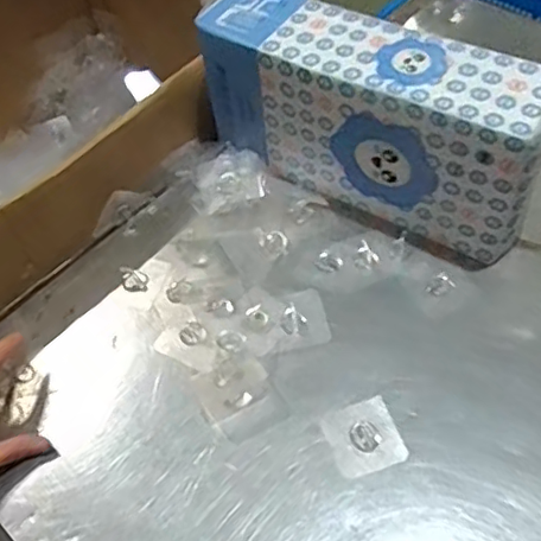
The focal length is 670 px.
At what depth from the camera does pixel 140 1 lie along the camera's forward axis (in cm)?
100.8

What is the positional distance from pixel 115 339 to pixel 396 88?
12.87 inches

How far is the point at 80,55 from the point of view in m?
0.989

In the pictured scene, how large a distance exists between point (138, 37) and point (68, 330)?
595mm

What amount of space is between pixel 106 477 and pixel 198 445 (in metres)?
0.076

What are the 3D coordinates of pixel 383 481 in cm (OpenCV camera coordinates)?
(8.5, 15.8, 51.3)

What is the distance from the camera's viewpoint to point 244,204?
0.667m

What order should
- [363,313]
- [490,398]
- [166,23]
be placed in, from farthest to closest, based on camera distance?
1. [166,23]
2. [363,313]
3. [490,398]

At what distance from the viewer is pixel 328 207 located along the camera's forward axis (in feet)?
2.200

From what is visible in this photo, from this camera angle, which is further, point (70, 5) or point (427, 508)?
point (70, 5)

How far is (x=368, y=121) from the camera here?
0.576 m

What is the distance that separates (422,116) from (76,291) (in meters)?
0.355

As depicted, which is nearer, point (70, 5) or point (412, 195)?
point (412, 195)

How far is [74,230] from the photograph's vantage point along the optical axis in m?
0.648

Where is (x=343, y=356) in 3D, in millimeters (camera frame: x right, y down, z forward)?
(62, 73, 578)

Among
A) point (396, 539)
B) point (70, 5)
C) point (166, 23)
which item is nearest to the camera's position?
point (396, 539)

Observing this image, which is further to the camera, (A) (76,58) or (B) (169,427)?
(A) (76,58)

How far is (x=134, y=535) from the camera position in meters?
0.507

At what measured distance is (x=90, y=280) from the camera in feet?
2.115

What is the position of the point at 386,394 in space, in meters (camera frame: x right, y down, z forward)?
(0.094, 0.100, 0.551)

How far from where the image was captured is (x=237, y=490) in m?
0.520

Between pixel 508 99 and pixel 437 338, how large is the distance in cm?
20.4

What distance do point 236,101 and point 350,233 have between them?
0.571 feet
